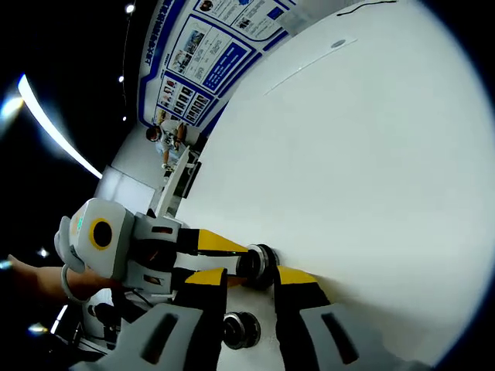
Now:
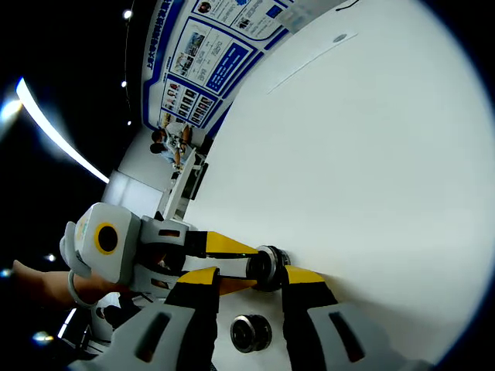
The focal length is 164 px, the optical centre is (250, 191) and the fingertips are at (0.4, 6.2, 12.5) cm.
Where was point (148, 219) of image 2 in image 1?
[141, 215]
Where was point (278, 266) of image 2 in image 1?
[269, 266]
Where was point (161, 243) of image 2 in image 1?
[153, 240]
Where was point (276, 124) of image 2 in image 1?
[270, 126]
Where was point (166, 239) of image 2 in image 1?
[159, 236]
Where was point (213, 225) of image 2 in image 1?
[204, 223]
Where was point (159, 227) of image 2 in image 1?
[152, 224]
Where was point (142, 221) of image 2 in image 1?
[136, 217]
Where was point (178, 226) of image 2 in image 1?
[170, 223]
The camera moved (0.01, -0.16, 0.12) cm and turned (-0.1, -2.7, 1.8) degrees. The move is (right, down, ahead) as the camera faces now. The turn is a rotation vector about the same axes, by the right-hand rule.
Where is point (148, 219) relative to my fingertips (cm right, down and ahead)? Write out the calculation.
In image 1: (141, 215)
Lens distortion: too large to triangulate
Depth by eye ≈ 15.2 cm
Right of the camera ≈ -11.2 cm
Down from the camera ≈ 3.0 cm
Offset = (right, down, depth) - fingertips = (-11.2, 3.0, 15.2) - (0.4, 6.2, 12.5) = (-11.6, -3.2, 2.7) cm
If I closed now, would that point be between the fingertips? no
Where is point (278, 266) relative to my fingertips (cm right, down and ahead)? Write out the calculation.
In image 1: (269, 266)
Lens distortion: small
Corrected for the turn = (269, 266) rotated by (0.1, 2.7, -1.8) degrees = (279, 265)
Parallax in x = 279 - 278 = 1 px, too small to triangulate
Depth by eye ≈ 12.0 cm
Right of the camera ≈ 2.3 cm
Down from the camera ≈ 6.0 cm
Offset = (right, down, depth) - fingertips = (2.3, 6.0, 12.0) - (0.4, 6.2, 12.5) = (1.9, -0.2, -0.5) cm
If I closed now, would that point be between the fingertips? yes
